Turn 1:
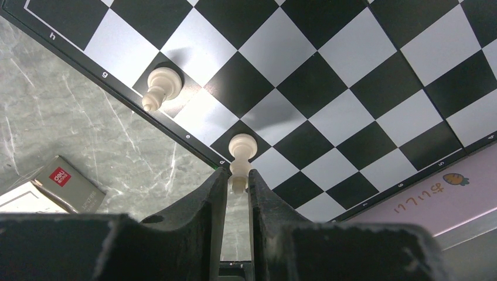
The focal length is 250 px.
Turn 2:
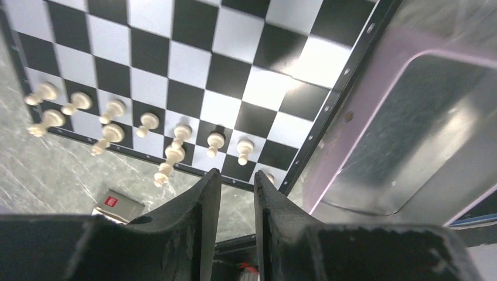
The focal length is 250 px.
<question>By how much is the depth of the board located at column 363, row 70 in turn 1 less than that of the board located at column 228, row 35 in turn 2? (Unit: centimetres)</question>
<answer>3.2 centimeters.</answer>
